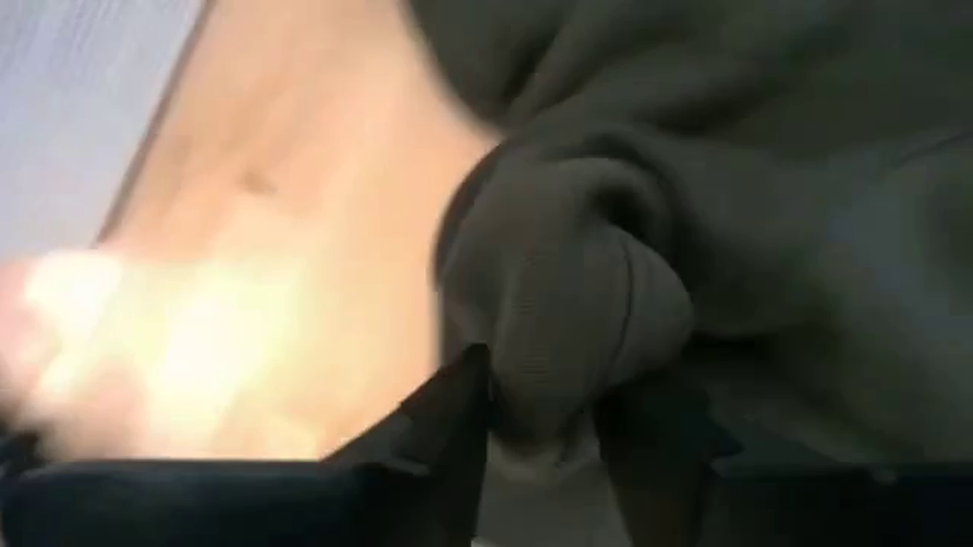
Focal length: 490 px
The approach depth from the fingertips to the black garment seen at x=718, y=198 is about 4.3 cm.
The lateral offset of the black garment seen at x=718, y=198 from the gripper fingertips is 5.5 cm right.
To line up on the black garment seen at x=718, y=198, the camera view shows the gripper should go up.
